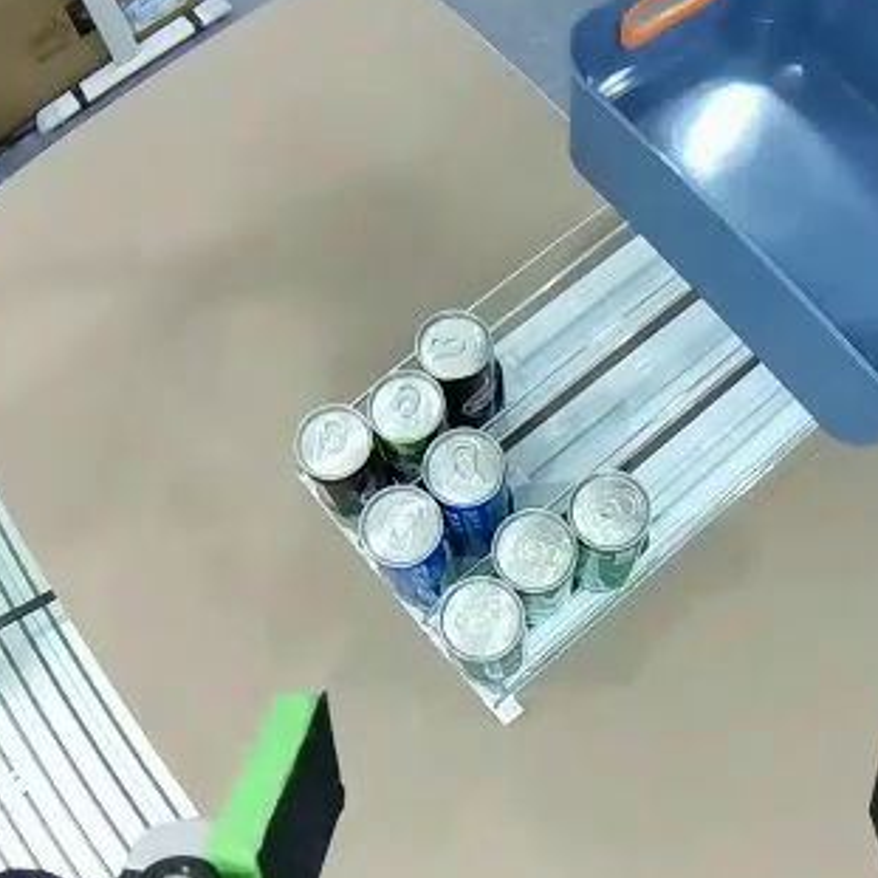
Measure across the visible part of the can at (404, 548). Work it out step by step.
Physical size ≈ 4.5 cm
Opposite edges: (372, 553), (444, 542)
Size in the image = √((444 - 372)² + (553 - 542)²) = 73 px
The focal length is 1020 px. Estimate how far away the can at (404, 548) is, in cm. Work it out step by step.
Depth = focal length × physical size / size in the image = 1020 × 4.5 / 73 = 62.9 cm
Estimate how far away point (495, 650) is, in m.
0.59
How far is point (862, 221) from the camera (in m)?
0.60
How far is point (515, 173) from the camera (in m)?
0.86
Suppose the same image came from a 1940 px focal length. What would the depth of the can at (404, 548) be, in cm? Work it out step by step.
Depth = focal length × physical size / size in the image = 1940 × 4.5 / 73 = 119.6 cm
